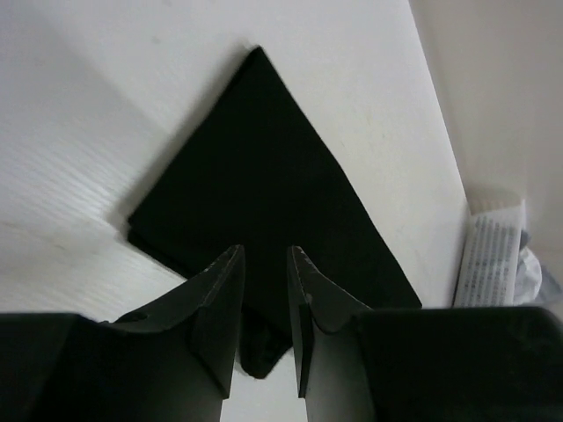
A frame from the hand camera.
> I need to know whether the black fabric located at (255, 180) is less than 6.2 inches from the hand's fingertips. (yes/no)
yes
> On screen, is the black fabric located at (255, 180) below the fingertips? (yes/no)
no
